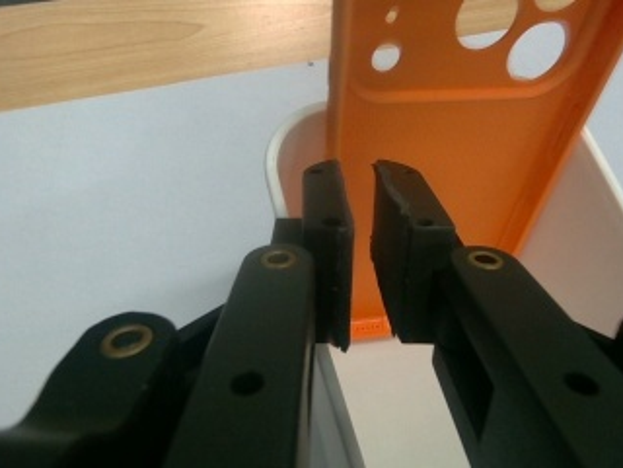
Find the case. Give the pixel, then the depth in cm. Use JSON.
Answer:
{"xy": [460, 117], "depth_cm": 12.2}

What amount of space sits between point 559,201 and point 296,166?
8.9cm

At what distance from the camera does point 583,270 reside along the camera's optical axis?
132 millimetres

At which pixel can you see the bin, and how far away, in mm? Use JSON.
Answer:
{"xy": [598, 234], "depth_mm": 124}

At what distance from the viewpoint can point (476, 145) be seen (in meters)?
0.13

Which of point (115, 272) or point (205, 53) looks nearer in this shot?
point (115, 272)

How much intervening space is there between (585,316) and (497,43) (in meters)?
0.09

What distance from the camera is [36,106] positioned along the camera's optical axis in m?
0.24

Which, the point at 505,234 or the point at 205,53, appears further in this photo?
the point at 205,53

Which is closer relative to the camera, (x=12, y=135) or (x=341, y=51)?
(x=341, y=51)

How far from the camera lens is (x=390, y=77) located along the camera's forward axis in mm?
113

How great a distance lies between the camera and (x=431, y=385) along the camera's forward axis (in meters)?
0.18

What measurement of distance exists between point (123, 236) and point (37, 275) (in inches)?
1.51

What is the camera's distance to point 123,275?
7.53 inches

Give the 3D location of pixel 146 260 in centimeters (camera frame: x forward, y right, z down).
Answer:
(19.5, -7.4, 1.2)

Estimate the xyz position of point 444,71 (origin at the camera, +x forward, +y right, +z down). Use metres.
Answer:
(0.113, 0.036, -0.044)

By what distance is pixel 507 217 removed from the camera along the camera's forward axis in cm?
14.9

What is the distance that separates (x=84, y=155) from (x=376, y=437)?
0.19 meters

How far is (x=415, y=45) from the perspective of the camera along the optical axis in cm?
10.8
